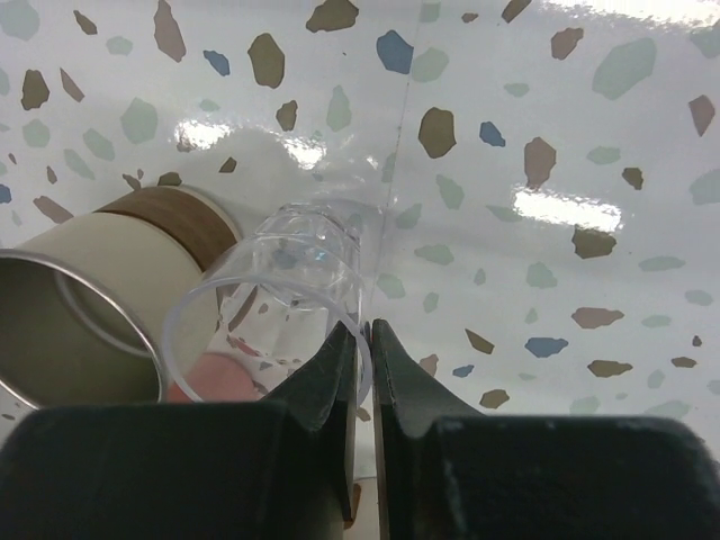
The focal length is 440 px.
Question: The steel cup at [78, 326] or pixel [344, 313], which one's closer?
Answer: pixel [344, 313]

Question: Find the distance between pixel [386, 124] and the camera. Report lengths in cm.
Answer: 17.3

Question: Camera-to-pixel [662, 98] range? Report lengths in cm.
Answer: 15.2

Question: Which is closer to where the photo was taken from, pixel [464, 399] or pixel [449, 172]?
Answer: pixel [449, 172]

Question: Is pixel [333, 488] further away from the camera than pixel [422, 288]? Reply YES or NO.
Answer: NO

